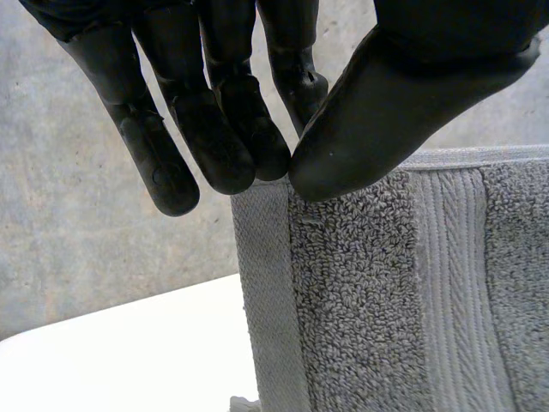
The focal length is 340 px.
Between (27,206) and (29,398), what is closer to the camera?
(29,398)

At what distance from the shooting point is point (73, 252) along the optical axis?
0.503 metres

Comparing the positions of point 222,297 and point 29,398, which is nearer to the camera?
point 29,398

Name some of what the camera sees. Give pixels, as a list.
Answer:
- towel (412, 292)

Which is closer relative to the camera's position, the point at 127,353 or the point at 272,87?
the point at 127,353

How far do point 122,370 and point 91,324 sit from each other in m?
0.161

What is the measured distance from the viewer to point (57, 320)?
1.639 feet

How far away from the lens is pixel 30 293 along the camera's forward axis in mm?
487

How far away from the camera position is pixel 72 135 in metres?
0.490

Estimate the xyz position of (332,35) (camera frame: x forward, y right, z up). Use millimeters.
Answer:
(636, 108, 329)

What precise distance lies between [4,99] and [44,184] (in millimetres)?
123

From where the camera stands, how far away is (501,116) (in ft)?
2.704

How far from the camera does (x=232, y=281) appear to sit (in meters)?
0.568

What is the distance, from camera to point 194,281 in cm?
57.3

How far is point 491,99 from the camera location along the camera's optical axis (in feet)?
2.642

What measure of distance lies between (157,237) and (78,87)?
25.0 cm

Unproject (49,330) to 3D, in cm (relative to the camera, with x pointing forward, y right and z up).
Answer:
(47.3, -32.1, -17.3)

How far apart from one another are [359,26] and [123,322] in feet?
2.193
